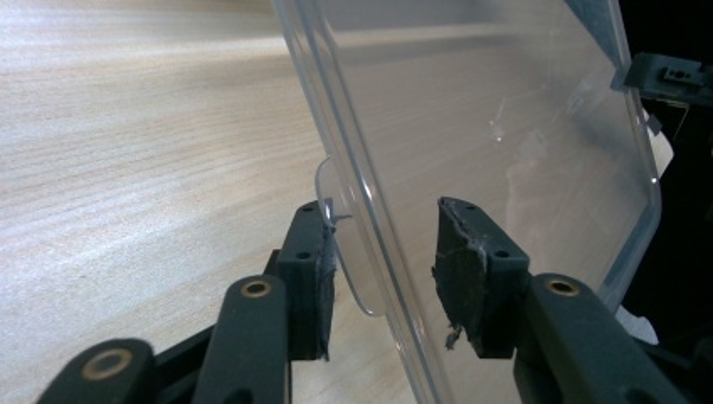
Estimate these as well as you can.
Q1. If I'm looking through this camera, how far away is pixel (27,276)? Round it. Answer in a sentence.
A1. In this image, the depth of pixel (27,276) is roughly 9 cm.

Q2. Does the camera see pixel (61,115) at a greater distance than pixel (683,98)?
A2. No.

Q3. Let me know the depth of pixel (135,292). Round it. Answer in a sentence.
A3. Relative to the camera, pixel (135,292) sits at a depth of 10 cm.

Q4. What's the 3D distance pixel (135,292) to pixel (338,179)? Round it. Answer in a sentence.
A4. The real-world distance between pixel (135,292) and pixel (338,179) is approximately 7 cm.

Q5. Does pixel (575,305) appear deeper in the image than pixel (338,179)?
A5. No.

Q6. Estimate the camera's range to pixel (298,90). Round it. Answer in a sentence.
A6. The distance between the camera and pixel (298,90) comes out to 16 cm.

